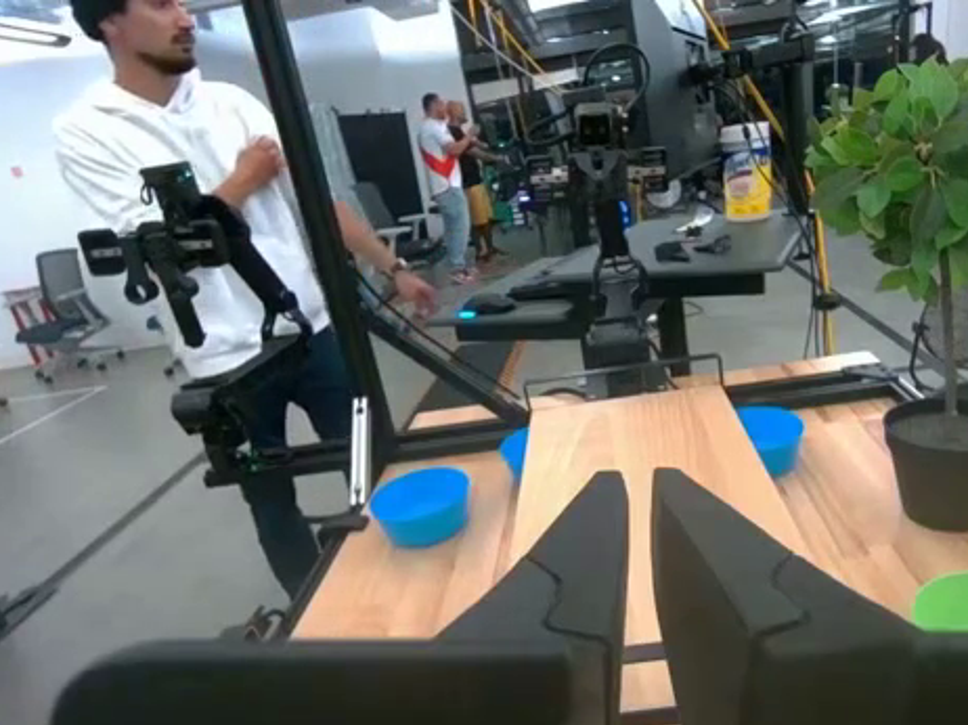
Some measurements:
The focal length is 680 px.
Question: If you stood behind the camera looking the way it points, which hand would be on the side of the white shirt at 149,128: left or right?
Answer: Left

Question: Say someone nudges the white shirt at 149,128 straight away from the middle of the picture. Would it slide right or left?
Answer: Left

